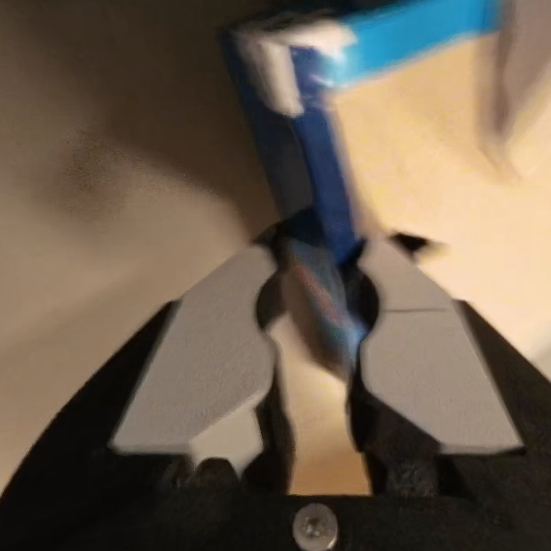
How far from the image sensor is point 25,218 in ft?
0.439

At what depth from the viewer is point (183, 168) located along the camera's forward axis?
0.142 m

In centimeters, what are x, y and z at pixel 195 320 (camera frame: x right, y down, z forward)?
(-1.8, 1.0, 9.3)

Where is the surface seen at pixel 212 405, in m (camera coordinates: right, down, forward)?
(-0.011, 0.023, 0.073)

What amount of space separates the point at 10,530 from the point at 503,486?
0.230 ft

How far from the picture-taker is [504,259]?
143 mm

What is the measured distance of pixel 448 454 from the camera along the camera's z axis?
6.1 centimetres

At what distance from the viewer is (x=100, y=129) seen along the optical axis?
0.128m

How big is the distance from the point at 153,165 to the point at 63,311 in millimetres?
63

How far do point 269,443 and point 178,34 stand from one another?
195 millimetres

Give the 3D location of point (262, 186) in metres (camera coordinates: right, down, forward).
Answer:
(-0.004, -0.036, 0.154)

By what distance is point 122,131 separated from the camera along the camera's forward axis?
131 mm

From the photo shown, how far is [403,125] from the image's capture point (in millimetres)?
95

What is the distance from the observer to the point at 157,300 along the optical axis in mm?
162

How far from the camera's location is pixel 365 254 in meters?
0.109
